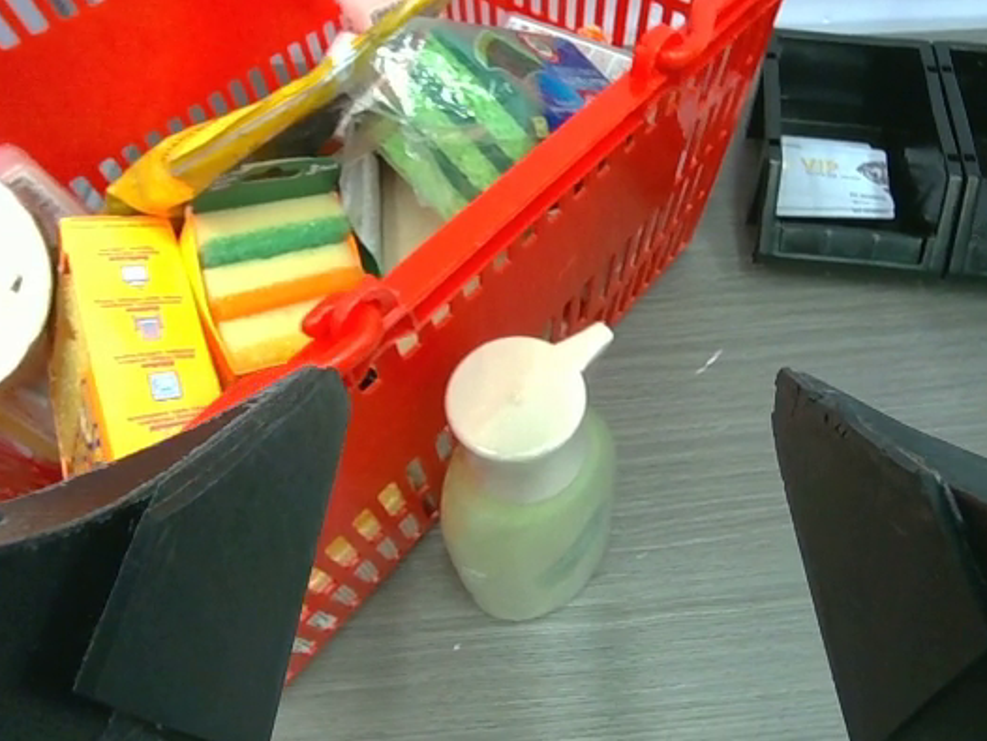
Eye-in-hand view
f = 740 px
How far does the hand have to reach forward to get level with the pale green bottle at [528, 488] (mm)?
33 mm more.
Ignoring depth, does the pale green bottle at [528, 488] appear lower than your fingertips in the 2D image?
Yes.
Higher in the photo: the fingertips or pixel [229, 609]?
The fingertips are higher in the photo.
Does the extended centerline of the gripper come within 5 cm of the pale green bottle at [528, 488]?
No
